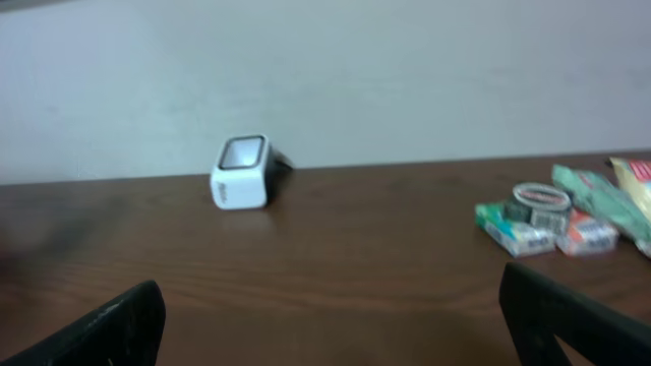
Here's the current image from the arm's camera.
estimated depth of the pale green packet @ column 600, row 198	37.1cm
the pale green packet @ column 600, row 198 horizontal offset from tool tip	right 31.4cm
